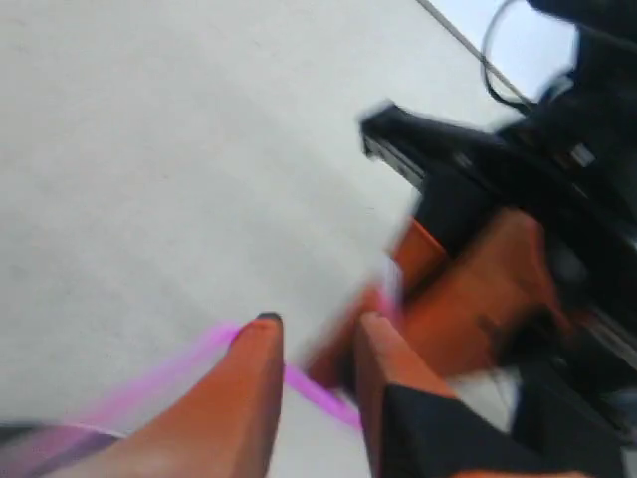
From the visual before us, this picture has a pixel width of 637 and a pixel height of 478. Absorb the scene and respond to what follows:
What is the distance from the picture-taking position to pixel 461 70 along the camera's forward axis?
65.5cm

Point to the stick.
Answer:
(318, 391)

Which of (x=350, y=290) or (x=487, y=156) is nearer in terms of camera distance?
(x=487, y=156)

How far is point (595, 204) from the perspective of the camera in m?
0.16

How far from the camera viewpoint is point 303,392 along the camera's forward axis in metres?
0.33

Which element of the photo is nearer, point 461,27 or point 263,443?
point 263,443

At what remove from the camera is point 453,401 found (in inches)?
3.12

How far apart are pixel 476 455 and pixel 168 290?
0.907 feet

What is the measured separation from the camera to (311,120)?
460 mm

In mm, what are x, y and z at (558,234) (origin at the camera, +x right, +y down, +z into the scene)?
(82, 6, 168)

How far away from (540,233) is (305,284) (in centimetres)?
22.3

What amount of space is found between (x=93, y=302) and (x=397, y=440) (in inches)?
10.33

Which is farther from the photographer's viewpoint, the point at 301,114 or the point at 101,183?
the point at 301,114

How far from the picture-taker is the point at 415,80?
58.5 cm

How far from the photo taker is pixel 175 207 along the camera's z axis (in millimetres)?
346

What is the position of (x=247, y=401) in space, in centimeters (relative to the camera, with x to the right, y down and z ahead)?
(-1.1, 2.9, 7.7)

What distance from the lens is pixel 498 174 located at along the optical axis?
0.583 feet

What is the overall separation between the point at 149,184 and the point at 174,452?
0.30 metres
